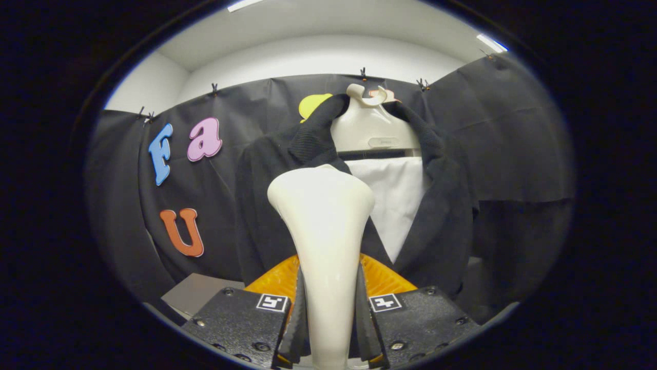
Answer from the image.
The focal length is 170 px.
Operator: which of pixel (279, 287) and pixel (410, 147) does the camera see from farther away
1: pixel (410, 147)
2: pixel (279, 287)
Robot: 1: pixel (410, 147)
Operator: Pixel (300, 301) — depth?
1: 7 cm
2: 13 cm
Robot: 1: 7 cm
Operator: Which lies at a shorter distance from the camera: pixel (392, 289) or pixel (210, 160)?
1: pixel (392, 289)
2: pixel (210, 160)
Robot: 1: pixel (392, 289)
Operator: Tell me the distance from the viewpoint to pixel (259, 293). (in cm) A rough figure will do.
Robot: 6 cm
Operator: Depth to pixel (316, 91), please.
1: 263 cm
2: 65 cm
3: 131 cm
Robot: 2: 65 cm
